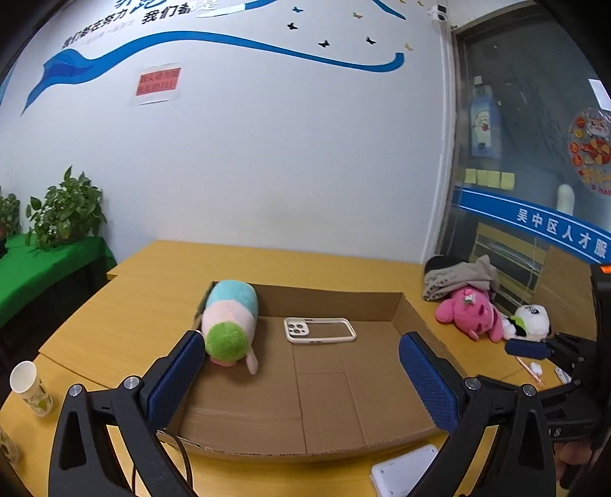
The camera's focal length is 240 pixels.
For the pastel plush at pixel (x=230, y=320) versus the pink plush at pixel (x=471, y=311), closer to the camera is the pastel plush.
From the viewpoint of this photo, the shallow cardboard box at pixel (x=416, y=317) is 0.459 m away.
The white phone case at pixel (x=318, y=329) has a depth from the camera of 0.491 m.
